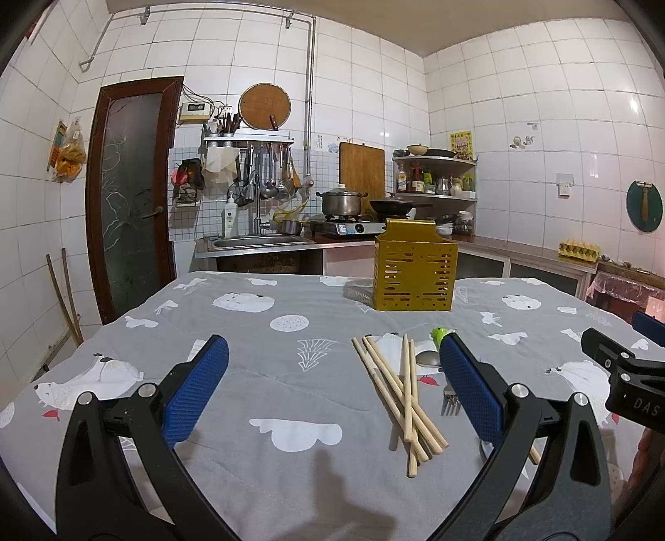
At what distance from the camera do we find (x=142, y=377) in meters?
0.215

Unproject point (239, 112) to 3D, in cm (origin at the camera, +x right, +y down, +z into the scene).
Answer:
(-61.4, -100.9, 140.8)

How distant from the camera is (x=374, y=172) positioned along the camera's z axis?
1.989m

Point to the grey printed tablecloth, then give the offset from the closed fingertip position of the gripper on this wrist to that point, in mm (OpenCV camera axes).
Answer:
(258, 321), offset (-120, 56, 268)

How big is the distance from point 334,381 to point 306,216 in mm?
1607

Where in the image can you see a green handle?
(442, 333)

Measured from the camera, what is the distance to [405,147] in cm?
212.7

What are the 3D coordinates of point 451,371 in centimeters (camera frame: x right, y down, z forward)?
(4.9, 4.4, 9.1)

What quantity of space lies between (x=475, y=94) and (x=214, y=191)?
2.321 metres

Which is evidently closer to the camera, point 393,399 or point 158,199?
point 393,399

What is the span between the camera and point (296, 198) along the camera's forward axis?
171.7 cm

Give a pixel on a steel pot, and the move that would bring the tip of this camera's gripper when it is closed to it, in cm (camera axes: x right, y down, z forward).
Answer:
[341, 202], offset (5.4, -40.5, 136.1)

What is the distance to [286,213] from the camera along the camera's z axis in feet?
5.488

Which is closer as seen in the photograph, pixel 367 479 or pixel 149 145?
pixel 367 479

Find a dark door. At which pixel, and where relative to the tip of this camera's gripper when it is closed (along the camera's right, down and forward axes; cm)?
[133,187], offset (-125.6, -52.3, 108.0)

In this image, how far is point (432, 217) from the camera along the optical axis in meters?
2.278

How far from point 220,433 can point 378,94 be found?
7.989 feet

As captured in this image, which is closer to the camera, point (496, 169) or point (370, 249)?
point (370, 249)

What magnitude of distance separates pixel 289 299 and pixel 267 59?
1.853 metres

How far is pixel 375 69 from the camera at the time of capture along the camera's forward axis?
182.3 cm

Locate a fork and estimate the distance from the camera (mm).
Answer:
(450,400), 218 mm

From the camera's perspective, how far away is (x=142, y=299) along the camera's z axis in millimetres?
1376

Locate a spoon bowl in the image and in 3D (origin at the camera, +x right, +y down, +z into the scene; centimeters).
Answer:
(428, 358), at (12.3, 11.9, 29.8)
